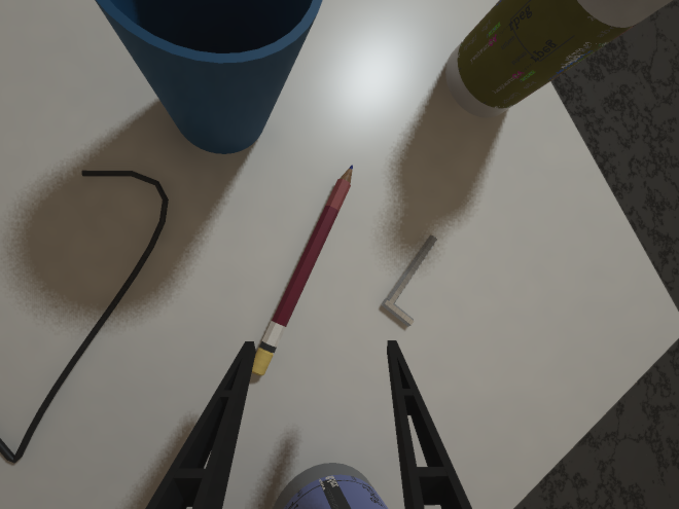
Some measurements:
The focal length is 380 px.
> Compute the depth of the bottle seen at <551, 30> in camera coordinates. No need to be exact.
0.19 metres
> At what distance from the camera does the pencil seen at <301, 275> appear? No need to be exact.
0.22 metres
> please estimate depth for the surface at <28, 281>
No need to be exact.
0.19 metres
